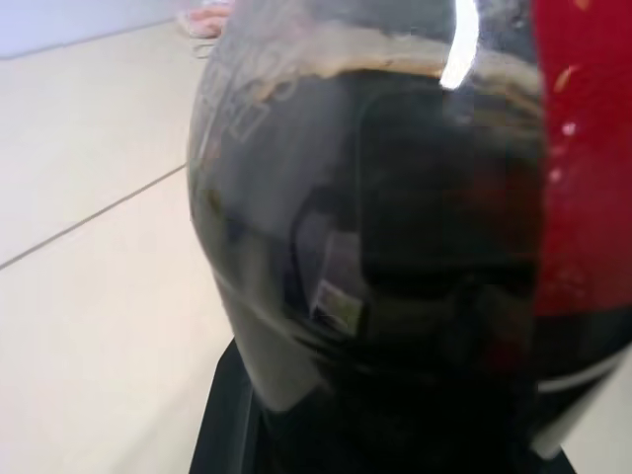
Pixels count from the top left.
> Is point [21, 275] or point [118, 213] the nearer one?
Point [21, 275].
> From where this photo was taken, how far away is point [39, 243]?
Roughly 25.8 cm.
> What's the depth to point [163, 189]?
Roughly 30.3 cm.
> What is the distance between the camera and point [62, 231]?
Roughly 26.3 cm.
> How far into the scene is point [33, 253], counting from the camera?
Roughly 25.0 cm.
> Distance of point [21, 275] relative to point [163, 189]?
Roughly 10.9 cm.
